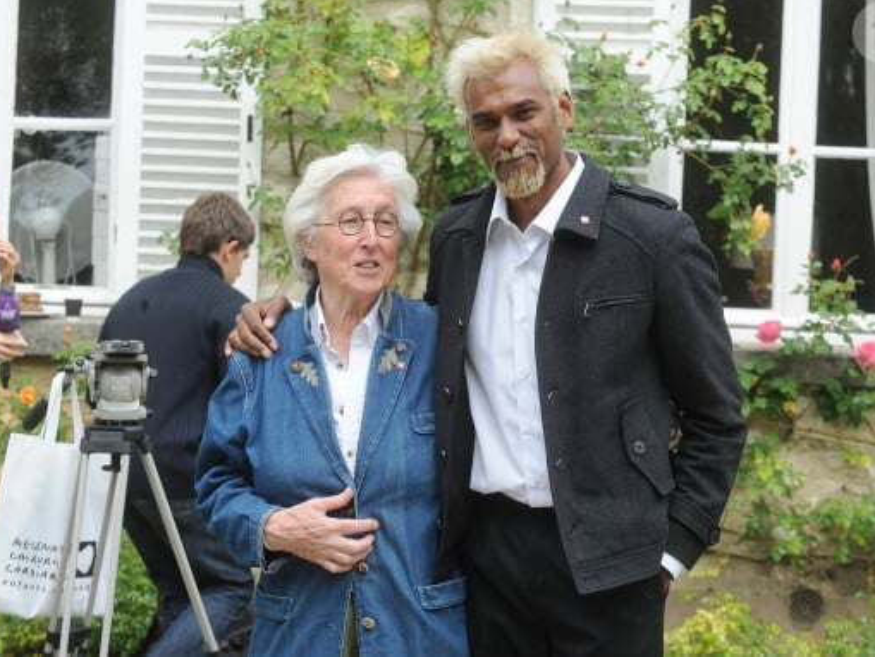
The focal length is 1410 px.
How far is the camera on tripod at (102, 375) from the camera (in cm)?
330.5
